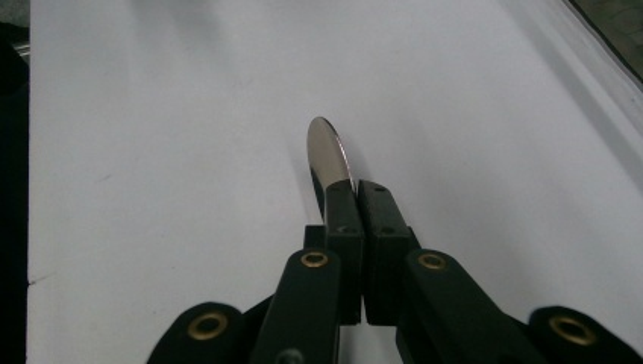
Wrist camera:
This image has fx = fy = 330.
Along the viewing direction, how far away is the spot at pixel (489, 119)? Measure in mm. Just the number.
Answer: 138
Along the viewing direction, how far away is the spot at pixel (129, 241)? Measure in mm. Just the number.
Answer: 122
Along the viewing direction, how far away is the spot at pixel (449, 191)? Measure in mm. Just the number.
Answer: 127
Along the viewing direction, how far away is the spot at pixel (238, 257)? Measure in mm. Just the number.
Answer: 119
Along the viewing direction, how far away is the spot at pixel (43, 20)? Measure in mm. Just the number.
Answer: 165
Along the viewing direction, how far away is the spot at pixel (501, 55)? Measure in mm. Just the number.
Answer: 151
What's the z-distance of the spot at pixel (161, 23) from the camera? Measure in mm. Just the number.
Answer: 163
